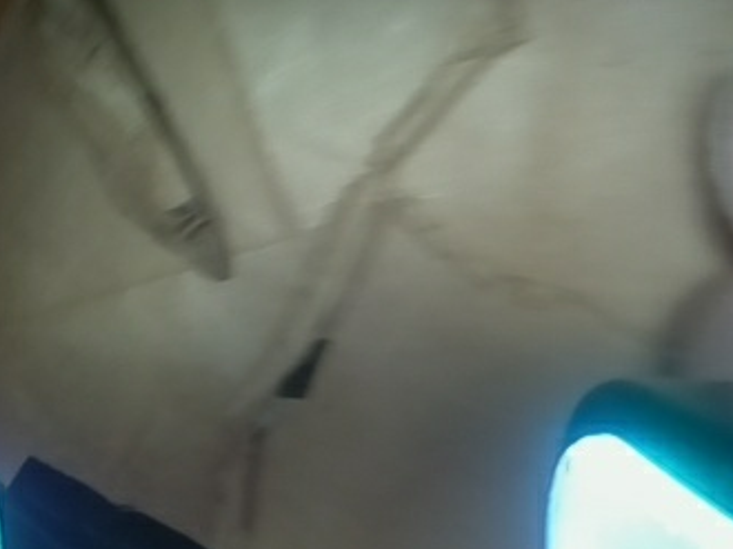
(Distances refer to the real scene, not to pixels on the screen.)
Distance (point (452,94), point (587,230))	3 centimeters
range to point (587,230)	14 centimeters
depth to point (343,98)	14 centimeters
